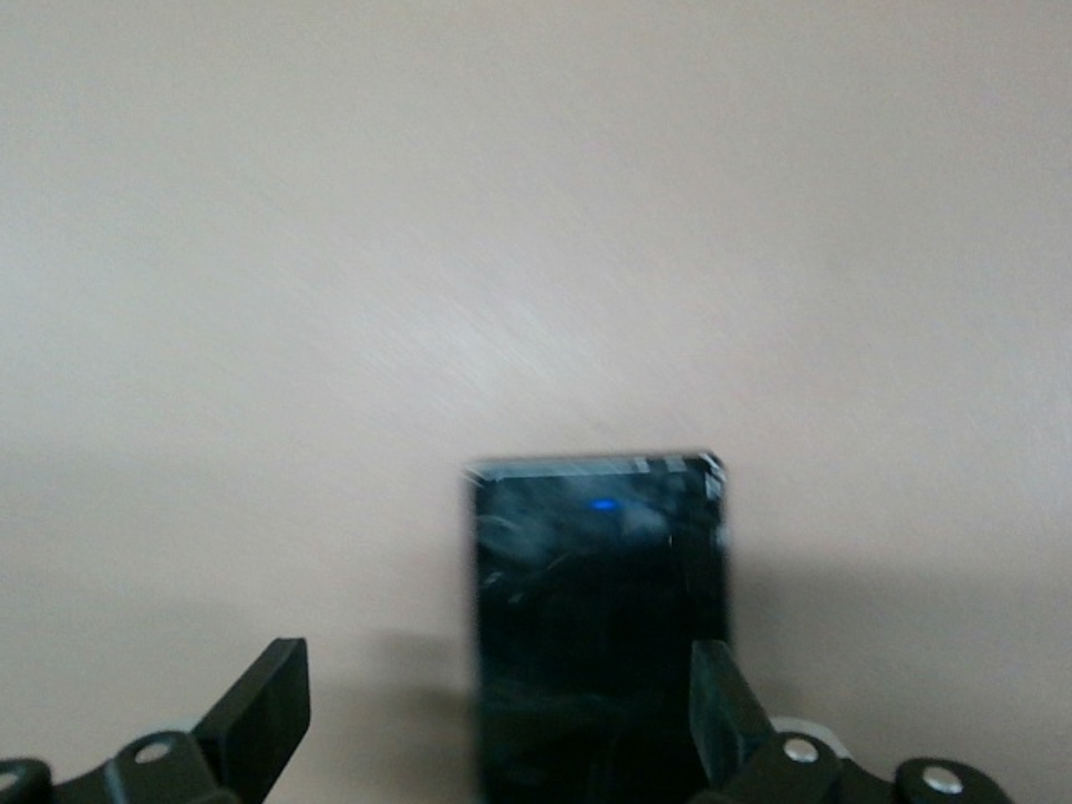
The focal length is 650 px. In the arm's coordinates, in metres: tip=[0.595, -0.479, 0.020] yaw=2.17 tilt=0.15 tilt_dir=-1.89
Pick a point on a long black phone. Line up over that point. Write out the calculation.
Long black phone: pixel (595, 622)
Going straight down, the gripper lands at: (513, 626)
Gap right in the picture ≈ 0.024 m
Gap up in the picture ≈ 0.001 m
Picture right, in the arm's axes = (cos(yaw), sin(yaw)) = (cos(2.17), sin(2.17)) = (-0.564, 0.826)
Picture up, in the arm's axes = (-sin(yaw), cos(yaw)) = (-0.826, -0.564)
Move = gap right * picture right + gap up * picture up = 0.024 * (-0.564, 0.826) + 0.001 * (-0.826, -0.564) = (-0.014, 0.019) m
Target = tip + move = (0.595, -0.479) + (-0.014, 0.019) = (0.581, -0.460) m
Distance to move = sqrt((-0.014)^2 + 0.019^2) = 0.024 m
Lined up before the move (within 0.02 m)? 0.024 >= 0.02, so no
